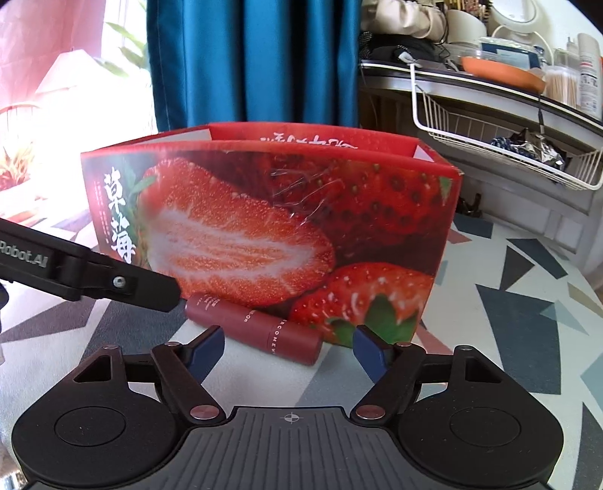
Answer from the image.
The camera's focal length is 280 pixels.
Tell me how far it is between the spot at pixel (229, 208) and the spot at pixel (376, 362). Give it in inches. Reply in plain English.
Roughly 4.6 inches in a straight line.
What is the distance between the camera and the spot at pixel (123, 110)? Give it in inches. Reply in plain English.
Roughly 27.6 inches.
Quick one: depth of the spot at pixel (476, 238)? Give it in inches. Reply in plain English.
Depth: 14.1 inches.
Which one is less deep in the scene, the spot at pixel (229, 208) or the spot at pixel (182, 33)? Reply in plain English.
The spot at pixel (229, 208) is nearer the lens.
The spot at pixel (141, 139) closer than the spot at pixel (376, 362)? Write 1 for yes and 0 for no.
0
